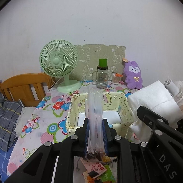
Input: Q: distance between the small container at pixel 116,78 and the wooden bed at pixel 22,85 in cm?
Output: Estimated: 86.6 cm.
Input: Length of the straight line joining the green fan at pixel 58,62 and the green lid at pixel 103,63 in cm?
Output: About 25.0 cm, straight-line.
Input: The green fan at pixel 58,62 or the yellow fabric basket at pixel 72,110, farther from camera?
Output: I'd go with the green fan.
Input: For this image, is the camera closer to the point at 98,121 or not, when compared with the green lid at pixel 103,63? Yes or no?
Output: Yes
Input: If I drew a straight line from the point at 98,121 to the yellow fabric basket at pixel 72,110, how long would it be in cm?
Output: Looks like 16.6 cm.
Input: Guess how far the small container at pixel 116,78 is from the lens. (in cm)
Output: Somewhere near 58.3 cm.
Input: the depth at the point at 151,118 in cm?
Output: It's roughly 7.7 cm from the lens.
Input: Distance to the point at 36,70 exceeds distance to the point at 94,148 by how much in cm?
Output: 52.2 cm, approximately.
